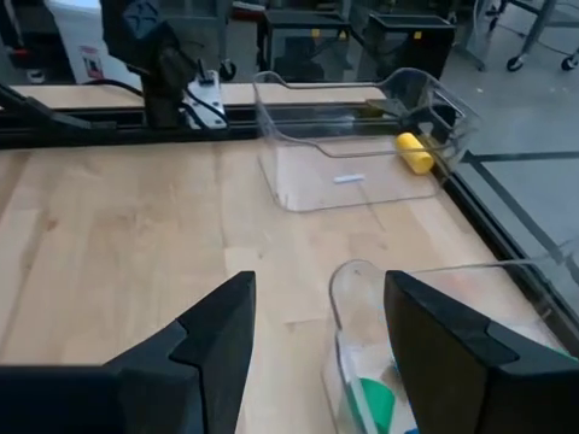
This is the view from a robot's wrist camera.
Q1. What distance separates point (257, 186) from the camera? No need to be exact.
A1. 0.5 m.

Q2. Along the optical axis, what's the offset from point (498, 339) to point (237, 122)? No need to be exact.
A2. 0.5 m.

Q3. Find the distance between point (363, 52) and the camera. No need to be exact.
A3. 2.5 m.

Q4. Estimate depth: point (562, 139). No need to be exact.
A4. 2.5 m.

Q5. What's the depth to point (478, 59)? No need to be exact.
A5. 3.3 m.

Q6. At what distance from the camera does point (573, 93) appear? No need to be exact.
A6. 3.1 m.

